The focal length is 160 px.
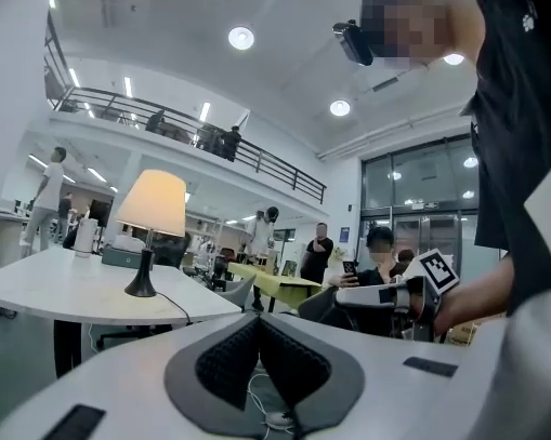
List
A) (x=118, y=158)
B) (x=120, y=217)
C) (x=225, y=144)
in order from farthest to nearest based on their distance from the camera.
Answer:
1. (x=225, y=144)
2. (x=118, y=158)
3. (x=120, y=217)

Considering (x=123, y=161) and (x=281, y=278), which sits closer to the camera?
(x=281, y=278)

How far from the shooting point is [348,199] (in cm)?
477.8

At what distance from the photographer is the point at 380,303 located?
0.182 meters

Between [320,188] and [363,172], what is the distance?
1.449m

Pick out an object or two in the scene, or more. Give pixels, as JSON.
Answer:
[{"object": "lamp", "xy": [151, 229]}]

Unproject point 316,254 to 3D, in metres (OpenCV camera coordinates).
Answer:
(0.731, 0.603, 2.819)

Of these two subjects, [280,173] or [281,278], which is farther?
[280,173]

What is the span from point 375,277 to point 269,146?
436.7 cm

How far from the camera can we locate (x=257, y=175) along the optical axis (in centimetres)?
387.3

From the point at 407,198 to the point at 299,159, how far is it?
10.743 feet

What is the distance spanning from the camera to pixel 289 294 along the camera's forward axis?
5.279 ft

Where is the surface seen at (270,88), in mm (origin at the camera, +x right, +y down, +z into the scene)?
(-67, -3586, 3843)

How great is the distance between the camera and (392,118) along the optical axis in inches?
149.88

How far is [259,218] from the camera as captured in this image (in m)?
2.452

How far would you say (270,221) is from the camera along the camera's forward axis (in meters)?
2.453

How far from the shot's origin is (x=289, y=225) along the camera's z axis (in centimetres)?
582.2

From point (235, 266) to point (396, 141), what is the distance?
506.2 centimetres
